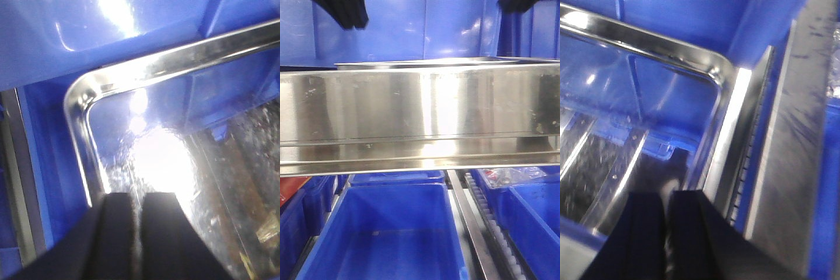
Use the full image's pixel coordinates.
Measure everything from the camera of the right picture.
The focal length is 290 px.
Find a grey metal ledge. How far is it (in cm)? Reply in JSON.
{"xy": [784, 153], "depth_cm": 22.1}
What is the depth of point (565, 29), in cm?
29.7
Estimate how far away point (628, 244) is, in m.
0.082
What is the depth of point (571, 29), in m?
0.296
